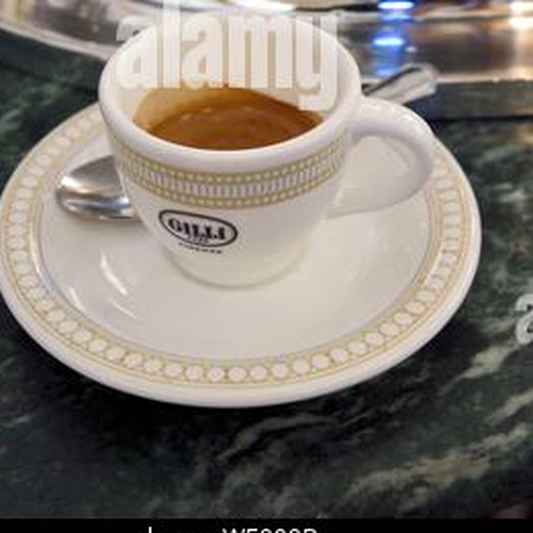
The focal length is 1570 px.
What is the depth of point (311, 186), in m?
0.39
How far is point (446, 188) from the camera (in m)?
0.43
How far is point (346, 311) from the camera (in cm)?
40.0
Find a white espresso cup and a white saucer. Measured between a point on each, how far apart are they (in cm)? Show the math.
White espresso cup: pixel (264, 180), depth ≈ 38.3 cm
White saucer: pixel (225, 327), depth ≈ 39.9 cm
Offset in the image plane ≈ 4.0 cm
Depth offset = 39.9 − 38.3 = 1.6 cm
Distance = √(offset in the image plane² + depth offset²) = √(4.0² + 1.6²) = 4.3 cm
